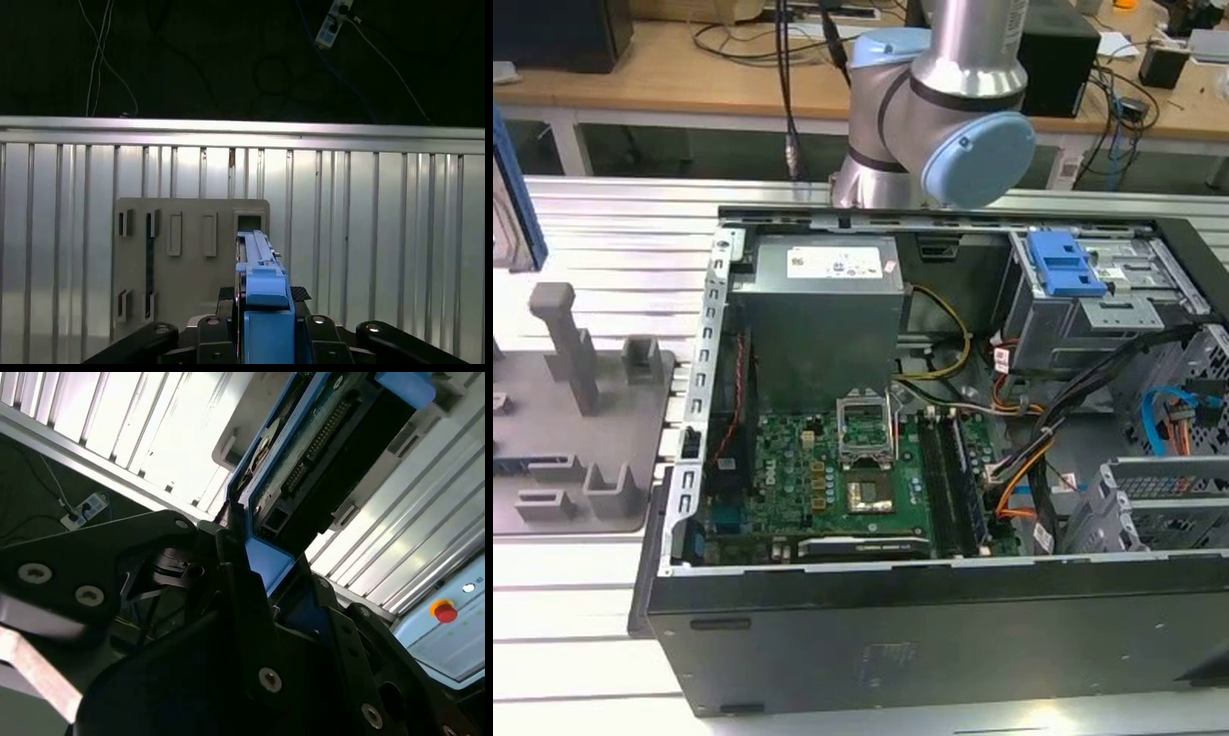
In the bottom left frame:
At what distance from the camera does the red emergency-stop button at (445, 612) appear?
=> Approx. 45.6 centimetres
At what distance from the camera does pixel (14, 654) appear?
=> Approx. 6.2 centimetres
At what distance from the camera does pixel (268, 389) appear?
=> Approx. 33.9 centimetres
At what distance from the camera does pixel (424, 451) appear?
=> Approx. 37.7 centimetres
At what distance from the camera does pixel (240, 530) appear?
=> Approx. 12.5 centimetres
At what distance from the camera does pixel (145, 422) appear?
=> Approx. 36.2 centimetres
